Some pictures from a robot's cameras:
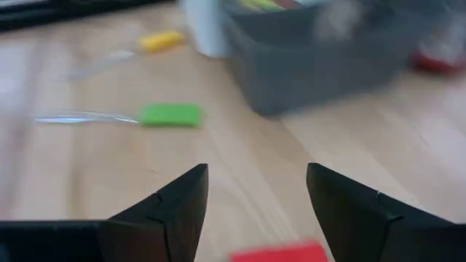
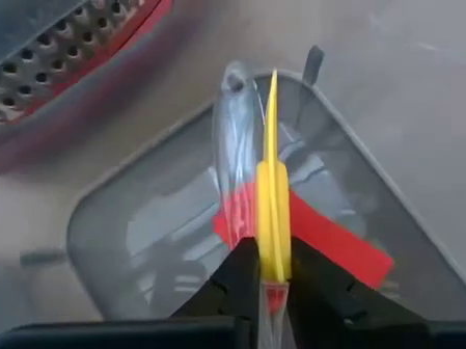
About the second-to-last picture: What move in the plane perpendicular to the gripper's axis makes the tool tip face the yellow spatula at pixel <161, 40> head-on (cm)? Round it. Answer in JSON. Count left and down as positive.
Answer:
{"left_cm": 12, "down_cm": -6}
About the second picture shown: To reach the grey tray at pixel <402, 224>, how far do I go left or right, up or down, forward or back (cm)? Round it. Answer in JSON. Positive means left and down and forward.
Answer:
{"left_cm": -5, "down_cm": 0, "forward_cm": 1}
